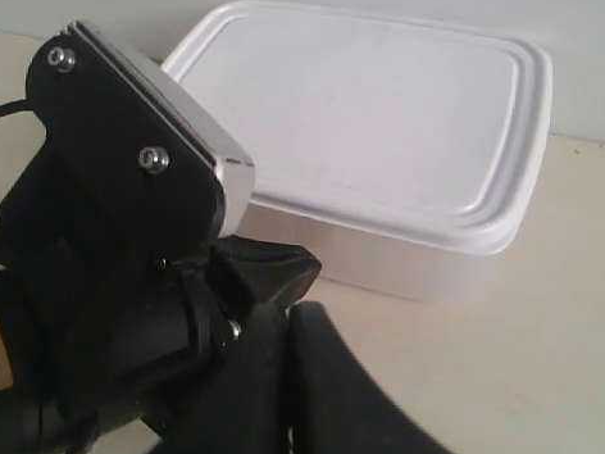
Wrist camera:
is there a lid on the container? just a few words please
yes, it has a lid
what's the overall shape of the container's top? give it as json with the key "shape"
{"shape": "rounded rectangle"}
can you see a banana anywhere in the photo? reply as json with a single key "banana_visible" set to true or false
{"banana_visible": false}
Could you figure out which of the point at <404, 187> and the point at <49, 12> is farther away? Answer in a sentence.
The point at <49, 12> is farther.
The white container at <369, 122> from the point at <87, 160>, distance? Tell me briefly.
roughly 16.7 cm
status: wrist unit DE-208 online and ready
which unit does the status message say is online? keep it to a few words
DE-208
